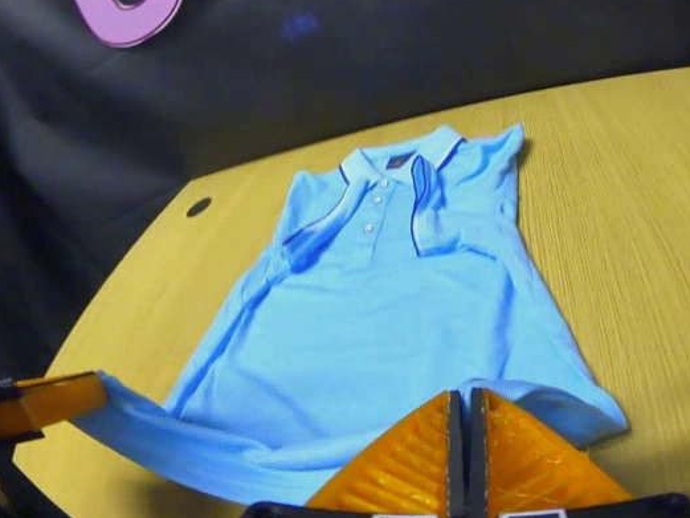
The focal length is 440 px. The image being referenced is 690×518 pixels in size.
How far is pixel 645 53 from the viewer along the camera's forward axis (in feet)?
1.44

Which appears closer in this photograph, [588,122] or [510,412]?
[510,412]

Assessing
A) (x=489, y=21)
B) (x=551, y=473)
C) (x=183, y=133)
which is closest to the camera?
(x=551, y=473)

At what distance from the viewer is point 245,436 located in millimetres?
309

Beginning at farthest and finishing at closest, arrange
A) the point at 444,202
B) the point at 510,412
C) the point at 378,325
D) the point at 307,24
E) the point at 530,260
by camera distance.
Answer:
1. the point at 307,24
2. the point at 444,202
3. the point at 378,325
4. the point at 530,260
5. the point at 510,412

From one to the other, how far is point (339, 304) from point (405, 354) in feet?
0.30

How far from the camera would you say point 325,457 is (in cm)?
23.5

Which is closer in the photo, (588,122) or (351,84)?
(588,122)

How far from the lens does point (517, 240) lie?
326mm

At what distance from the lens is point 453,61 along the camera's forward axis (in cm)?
53.2

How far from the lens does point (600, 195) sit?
13.05 inches

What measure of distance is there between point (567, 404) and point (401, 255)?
0.25 meters

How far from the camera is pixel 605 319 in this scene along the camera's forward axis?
9.71 inches

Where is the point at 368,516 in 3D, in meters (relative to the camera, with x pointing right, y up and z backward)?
(0.000, -0.061, -0.074)

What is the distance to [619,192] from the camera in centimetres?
32.2

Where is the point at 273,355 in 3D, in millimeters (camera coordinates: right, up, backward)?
(-67, -96, -366)

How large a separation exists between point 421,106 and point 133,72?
50.5 centimetres

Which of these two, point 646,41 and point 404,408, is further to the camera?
point 646,41

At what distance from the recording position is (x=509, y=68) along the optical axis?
1.703 ft

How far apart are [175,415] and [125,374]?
142 mm

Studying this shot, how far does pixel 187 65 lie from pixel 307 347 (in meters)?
0.55

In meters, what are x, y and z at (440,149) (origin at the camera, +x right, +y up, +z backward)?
(0.115, 0.155, -0.501)

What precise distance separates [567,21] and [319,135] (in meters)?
0.44
